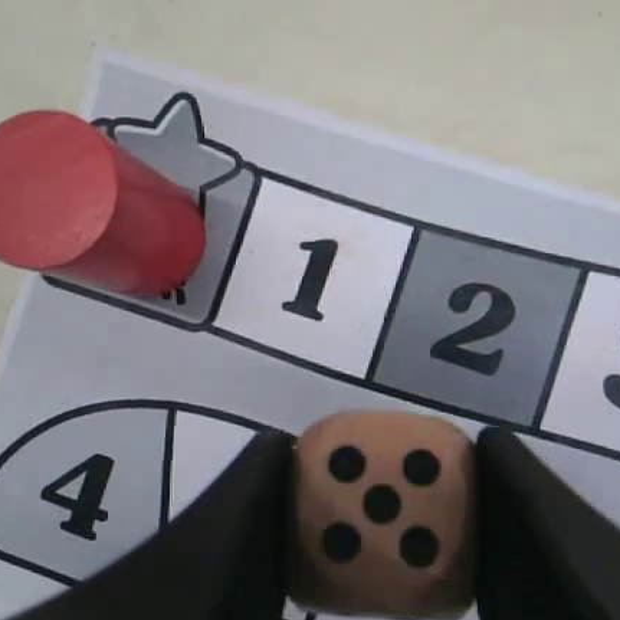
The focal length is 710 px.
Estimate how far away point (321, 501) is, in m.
0.11
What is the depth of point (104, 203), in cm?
14.6
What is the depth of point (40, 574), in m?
0.20
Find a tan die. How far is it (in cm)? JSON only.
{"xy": [383, 507], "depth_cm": 10.8}
